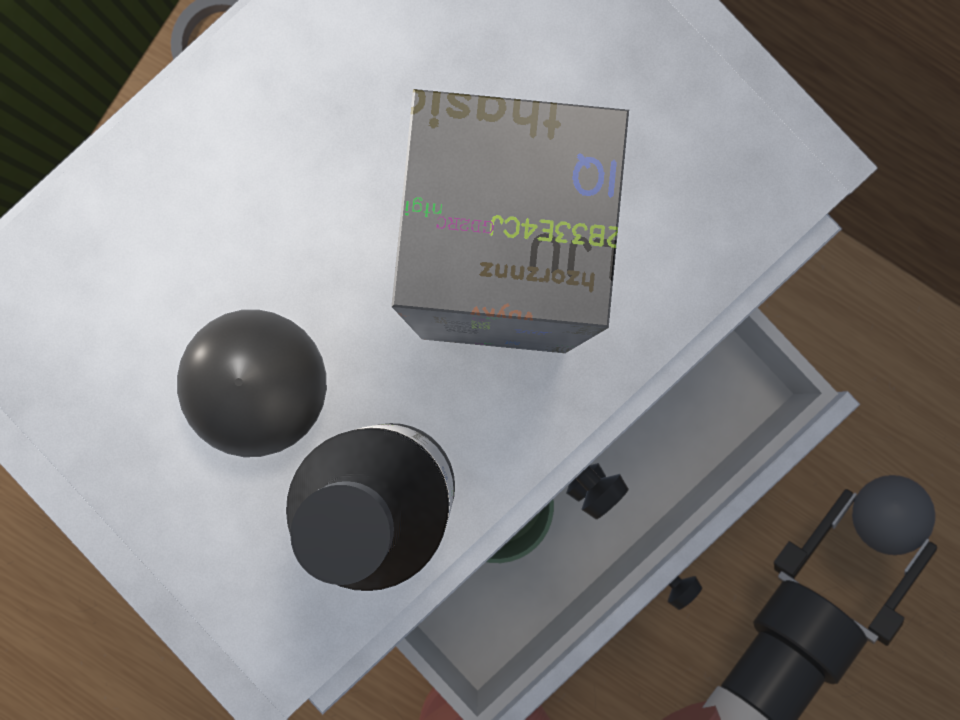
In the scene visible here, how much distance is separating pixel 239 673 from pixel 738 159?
340mm

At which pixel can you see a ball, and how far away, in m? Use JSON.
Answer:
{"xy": [251, 383], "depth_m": 0.563}

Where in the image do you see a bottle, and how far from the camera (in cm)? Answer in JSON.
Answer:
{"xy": [370, 506], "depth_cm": 39.8}

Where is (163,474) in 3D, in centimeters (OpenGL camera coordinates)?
(-15.0, -5.4, -62.8)

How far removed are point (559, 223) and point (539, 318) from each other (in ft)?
0.10

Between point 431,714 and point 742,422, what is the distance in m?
0.41

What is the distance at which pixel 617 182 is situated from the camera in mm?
416

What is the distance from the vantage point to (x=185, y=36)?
128.0cm

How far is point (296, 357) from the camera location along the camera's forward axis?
0.57m

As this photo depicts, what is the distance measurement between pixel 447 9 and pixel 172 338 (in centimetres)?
20.5

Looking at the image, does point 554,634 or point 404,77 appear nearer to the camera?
point 404,77

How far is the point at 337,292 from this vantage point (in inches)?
24.85

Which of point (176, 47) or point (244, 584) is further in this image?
point (176, 47)

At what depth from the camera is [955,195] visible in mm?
2151

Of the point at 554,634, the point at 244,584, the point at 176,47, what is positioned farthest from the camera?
the point at 176,47

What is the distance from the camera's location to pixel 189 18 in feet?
4.17

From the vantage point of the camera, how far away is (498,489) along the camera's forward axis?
62.8cm

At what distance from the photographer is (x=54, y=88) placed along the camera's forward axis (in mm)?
1750

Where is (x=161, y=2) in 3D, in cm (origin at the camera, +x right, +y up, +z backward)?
(-45.8, 51.5, -190.5)
